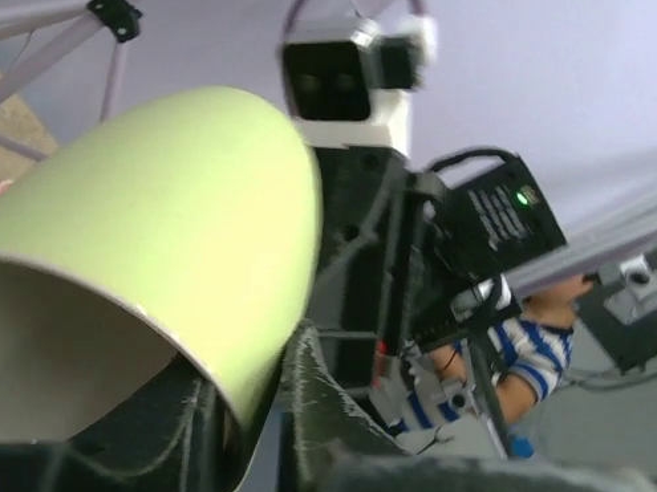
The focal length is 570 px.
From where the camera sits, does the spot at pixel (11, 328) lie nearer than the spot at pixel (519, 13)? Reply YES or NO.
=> YES.
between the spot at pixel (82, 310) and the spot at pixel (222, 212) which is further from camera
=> The spot at pixel (82, 310).
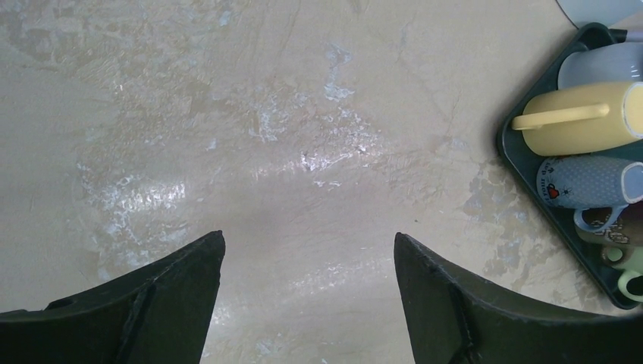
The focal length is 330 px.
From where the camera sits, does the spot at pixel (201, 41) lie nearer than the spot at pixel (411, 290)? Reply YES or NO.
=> NO.
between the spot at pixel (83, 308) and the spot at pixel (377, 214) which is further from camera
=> The spot at pixel (377, 214).
